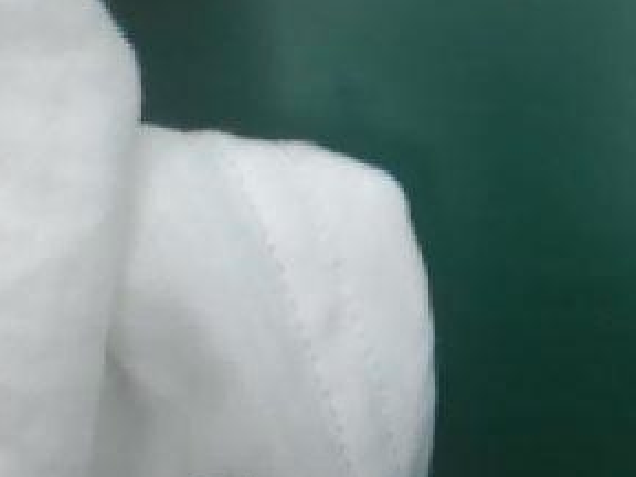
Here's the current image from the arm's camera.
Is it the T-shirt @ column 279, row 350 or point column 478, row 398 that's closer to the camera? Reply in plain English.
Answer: It's the T-shirt @ column 279, row 350.
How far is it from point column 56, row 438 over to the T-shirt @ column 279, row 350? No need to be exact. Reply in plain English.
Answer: I'd say 26mm.
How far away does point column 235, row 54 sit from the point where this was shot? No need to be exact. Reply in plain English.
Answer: Roughly 148mm.
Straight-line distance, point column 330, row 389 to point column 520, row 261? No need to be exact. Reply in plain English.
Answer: They're about 36mm apart.
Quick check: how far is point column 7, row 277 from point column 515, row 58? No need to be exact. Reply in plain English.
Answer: ~68mm
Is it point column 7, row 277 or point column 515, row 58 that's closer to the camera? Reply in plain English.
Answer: Going with point column 7, row 277.
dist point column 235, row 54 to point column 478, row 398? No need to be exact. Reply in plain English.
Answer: ~57mm
